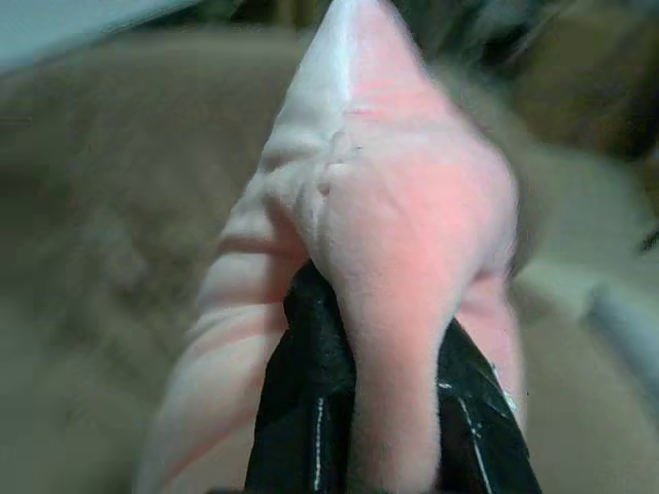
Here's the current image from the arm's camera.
measured distance the point at (59, 345) to the pink pillow at (391, 226):
35.0 cm
the point at (352, 43) ↔ the point at (359, 108) distance:
4.2 cm
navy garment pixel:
not in this picture
distance between the point at (277, 367) and the point at (510, 219):
7.0 cm
